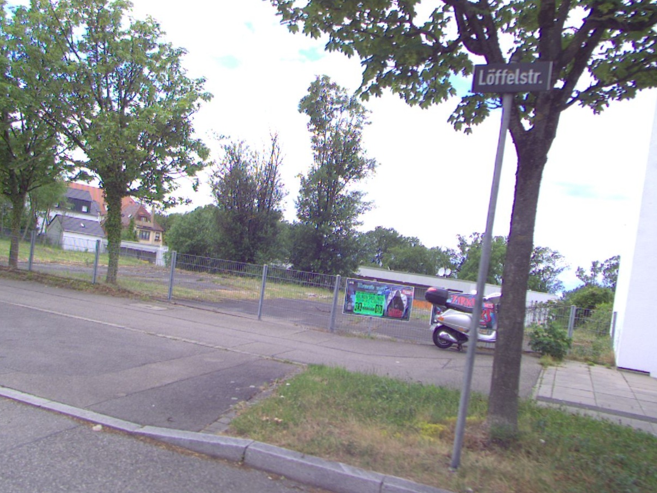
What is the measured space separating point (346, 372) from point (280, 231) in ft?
111

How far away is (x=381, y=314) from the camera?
11.0 m

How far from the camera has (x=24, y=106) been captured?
1241cm

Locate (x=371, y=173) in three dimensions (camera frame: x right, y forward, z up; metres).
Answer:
(2.92, 37.78, 4.80)

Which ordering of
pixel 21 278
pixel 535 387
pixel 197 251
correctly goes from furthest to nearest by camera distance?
pixel 197 251
pixel 21 278
pixel 535 387

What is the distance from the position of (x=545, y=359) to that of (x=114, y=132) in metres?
10.3

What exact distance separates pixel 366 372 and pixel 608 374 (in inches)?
203

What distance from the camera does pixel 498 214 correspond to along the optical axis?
3976 millimetres

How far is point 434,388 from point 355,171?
107ft

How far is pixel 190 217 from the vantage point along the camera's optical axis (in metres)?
46.0

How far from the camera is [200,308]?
12621 millimetres

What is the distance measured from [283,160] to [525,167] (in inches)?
1414

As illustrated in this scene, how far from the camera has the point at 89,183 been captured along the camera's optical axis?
45.8 ft

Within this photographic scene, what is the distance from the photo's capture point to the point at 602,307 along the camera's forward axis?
2479 centimetres

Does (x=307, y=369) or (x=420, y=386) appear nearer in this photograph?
(x=420, y=386)

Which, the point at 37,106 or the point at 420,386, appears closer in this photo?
the point at 420,386

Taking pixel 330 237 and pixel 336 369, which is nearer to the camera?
pixel 336 369

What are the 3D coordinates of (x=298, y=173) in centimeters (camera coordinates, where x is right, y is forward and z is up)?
(-216, 3755, 487)

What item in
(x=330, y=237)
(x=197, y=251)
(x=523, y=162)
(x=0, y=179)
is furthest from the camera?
(x=197, y=251)

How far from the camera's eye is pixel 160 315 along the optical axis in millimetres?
10406

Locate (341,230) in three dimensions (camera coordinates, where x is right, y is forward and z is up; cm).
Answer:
(82, 3839, 106)

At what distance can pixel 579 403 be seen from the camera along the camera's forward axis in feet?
22.0

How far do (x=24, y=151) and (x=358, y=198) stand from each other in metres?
26.1
